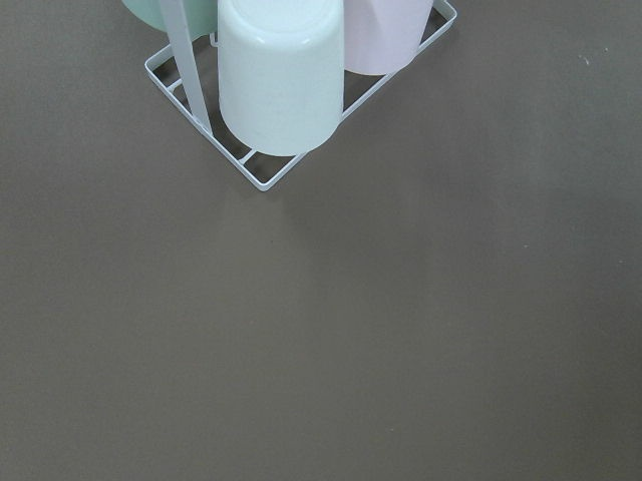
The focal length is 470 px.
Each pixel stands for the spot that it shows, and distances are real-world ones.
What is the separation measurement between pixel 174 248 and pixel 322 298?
0.372 feet

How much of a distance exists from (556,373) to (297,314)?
0.666 feet

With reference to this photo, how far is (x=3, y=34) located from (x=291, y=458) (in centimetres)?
37.9

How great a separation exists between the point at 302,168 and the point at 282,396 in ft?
0.55

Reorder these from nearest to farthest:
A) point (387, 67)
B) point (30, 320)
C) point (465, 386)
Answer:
1. point (387, 67)
2. point (30, 320)
3. point (465, 386)

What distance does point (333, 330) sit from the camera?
0.34m

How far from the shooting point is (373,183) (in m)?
0.37

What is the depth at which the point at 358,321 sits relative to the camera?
1.128 ft

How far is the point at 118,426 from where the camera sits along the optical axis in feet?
1.01

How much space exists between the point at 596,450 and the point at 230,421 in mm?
272

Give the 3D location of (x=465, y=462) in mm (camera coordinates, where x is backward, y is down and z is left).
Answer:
(-334, 157, -104)

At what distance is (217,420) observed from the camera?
318mm

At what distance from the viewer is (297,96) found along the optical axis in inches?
9.16

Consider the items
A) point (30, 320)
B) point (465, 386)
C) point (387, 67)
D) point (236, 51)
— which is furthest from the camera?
point (465, 386)

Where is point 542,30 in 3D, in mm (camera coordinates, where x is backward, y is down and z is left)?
(-416, -190, -197)

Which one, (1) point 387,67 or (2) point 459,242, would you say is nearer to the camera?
(1) point 387,67

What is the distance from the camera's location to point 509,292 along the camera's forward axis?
0.36m

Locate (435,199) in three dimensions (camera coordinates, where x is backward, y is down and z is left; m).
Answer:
(-0.371, -0.034, -0.091)

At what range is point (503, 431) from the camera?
0.34 metres

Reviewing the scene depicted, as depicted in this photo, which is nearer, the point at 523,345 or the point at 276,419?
the point at 276,419

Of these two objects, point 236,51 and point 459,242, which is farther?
point 459,242

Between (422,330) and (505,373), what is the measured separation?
7.0 cm

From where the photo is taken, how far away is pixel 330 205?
0.36 meters
